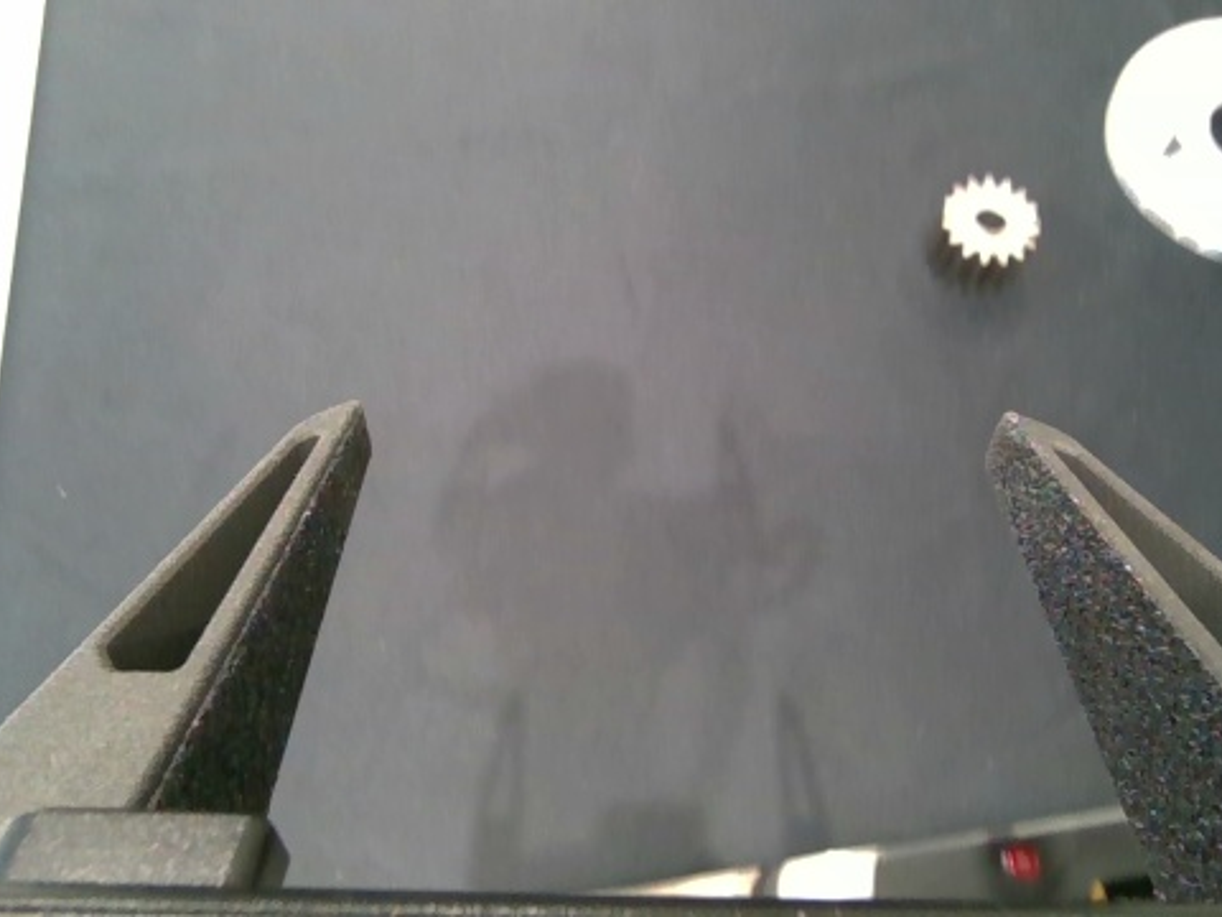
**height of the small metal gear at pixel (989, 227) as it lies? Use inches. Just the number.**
1.0

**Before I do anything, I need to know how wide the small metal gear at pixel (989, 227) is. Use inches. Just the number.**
1.6

